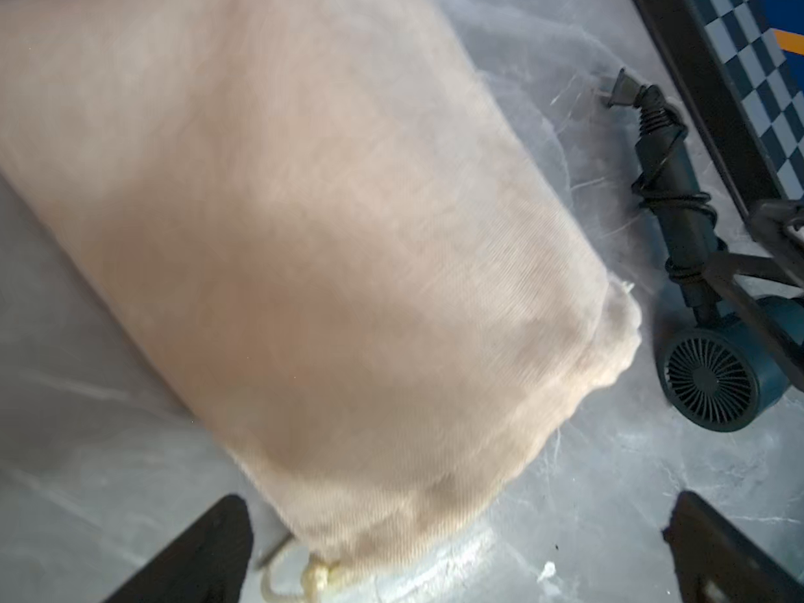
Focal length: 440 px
Right or left: which way to slide the gripper toward the teal hair dryer located at (722, 374)? right
Would the teal hair dryer located at (722, 374) remain out ahead of the end effector after it moves 100 mm forward? True or false? true
